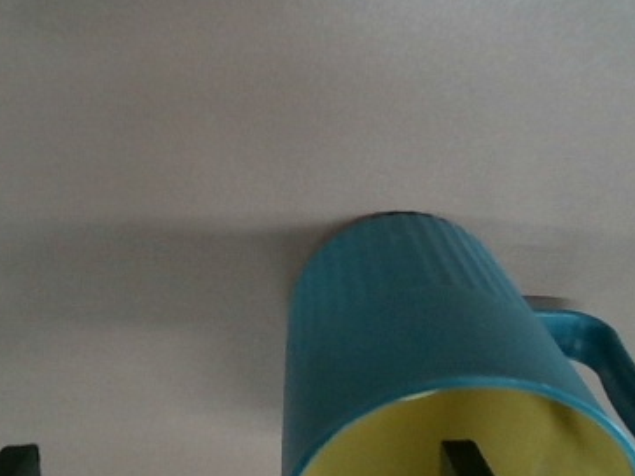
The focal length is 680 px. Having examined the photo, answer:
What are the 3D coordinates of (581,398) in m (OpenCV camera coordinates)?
(0.055, 0.033, 0.145)

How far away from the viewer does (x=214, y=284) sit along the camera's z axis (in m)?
0.23

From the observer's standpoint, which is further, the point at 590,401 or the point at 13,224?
the point at 13,224

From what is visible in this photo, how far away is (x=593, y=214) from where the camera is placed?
8.90 inches

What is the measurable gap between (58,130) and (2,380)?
0.10 m

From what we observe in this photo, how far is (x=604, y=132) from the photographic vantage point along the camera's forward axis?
0.21m

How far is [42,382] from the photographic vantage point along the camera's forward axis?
0.24 metres

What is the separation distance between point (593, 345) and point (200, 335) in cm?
13.2

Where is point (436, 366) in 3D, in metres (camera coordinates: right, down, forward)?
(0.025, 0.027, 0.144)

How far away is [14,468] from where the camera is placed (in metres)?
0.14

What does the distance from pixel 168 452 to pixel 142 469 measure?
1.4cm

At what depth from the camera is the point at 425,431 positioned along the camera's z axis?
219 millimetres

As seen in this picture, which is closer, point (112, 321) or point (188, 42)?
point (188, 42)

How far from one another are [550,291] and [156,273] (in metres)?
0.14

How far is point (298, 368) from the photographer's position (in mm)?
177

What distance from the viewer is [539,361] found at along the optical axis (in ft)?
0.51

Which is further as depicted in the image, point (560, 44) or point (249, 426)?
point (249, 426)

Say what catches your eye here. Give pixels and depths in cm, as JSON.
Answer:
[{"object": "cup", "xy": [422, 328], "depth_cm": 15.8}]
